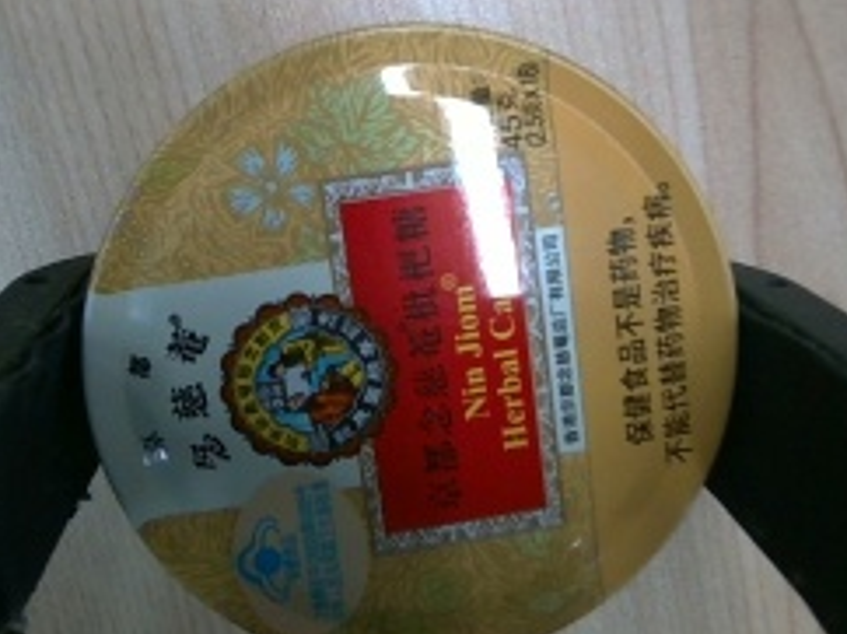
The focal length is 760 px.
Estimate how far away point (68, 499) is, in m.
0.080
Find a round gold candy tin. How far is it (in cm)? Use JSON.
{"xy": [411, 324], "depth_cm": 7.3}
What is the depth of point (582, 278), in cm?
7.2
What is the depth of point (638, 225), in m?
0.072
